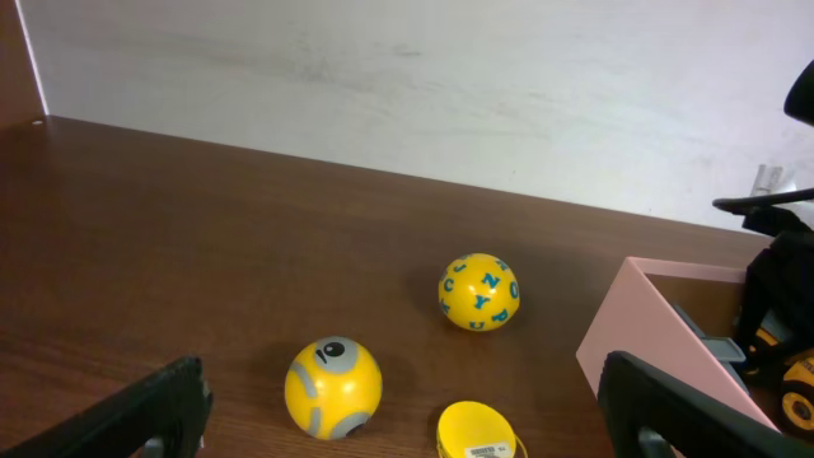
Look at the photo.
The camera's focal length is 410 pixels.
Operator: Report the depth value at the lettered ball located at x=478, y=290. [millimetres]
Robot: 319 millimetres
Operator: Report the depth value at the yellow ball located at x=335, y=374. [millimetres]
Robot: 227 millimetres
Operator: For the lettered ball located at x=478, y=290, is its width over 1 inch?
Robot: yep
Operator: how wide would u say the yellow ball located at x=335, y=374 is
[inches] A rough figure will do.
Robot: 2 inches
